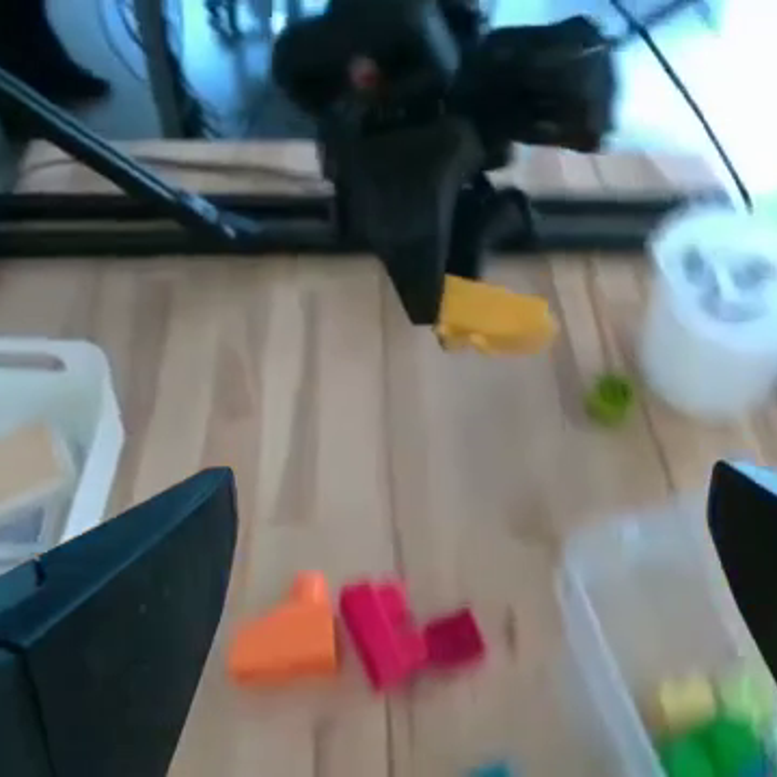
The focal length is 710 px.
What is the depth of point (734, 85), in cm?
250.0
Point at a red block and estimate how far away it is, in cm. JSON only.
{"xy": [391, 648], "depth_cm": 42.0}
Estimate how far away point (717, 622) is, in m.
0.472
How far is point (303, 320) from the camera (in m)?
0.624
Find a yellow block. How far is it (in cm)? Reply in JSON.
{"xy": [497, 322], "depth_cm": 31.4}
